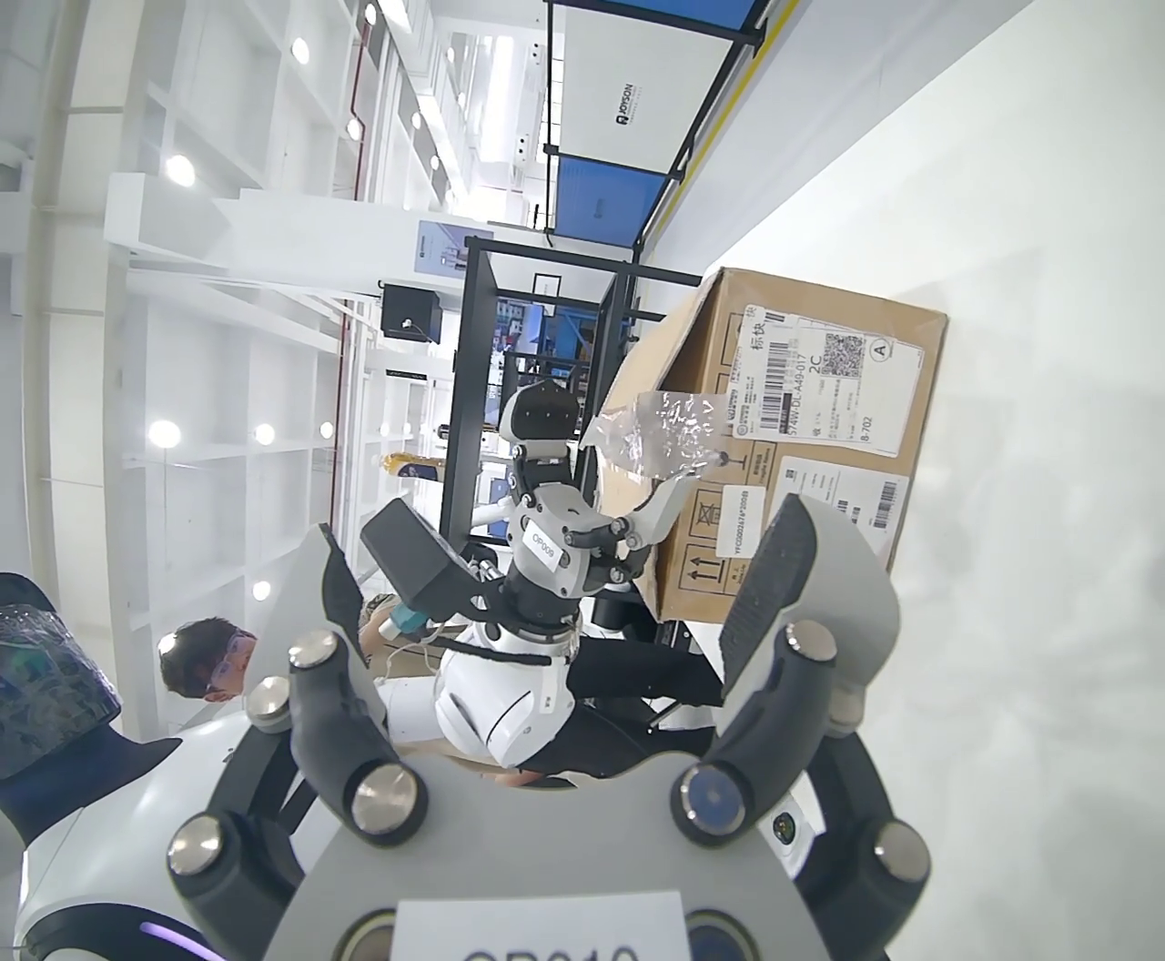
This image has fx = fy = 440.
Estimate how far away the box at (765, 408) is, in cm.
29.9
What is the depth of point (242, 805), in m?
0.064
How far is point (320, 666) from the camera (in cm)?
7.3
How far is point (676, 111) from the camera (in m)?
2.838
